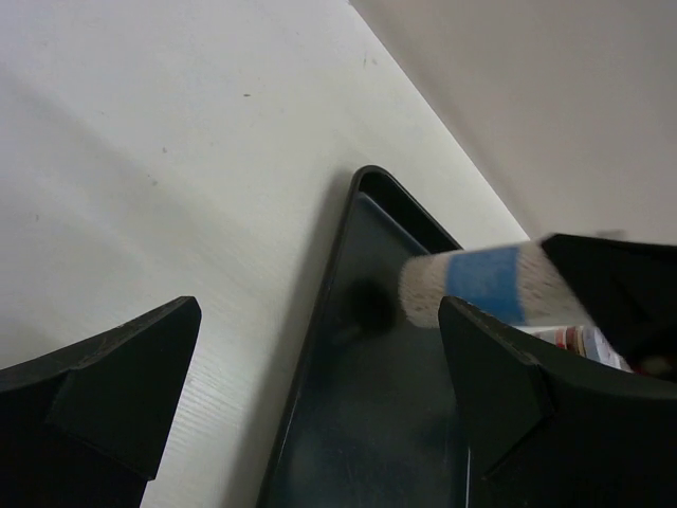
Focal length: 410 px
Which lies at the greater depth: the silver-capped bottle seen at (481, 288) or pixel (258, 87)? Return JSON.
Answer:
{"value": "pixel (258, 87)"}
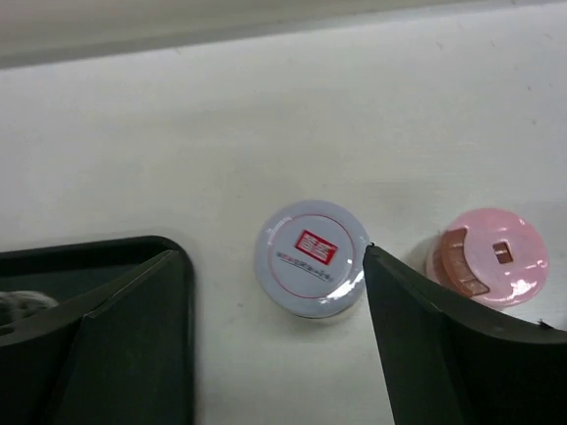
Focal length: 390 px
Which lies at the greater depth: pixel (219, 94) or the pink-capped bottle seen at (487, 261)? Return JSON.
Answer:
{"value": "pixel (219, 94)"}
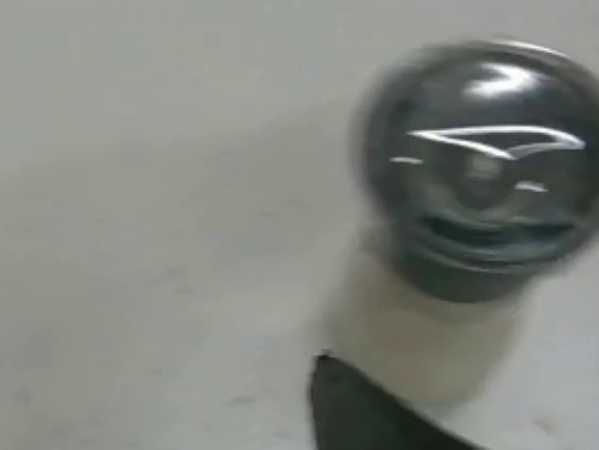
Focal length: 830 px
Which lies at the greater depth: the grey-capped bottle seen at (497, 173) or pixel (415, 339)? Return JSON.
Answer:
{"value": "pixel (415, 339)"}
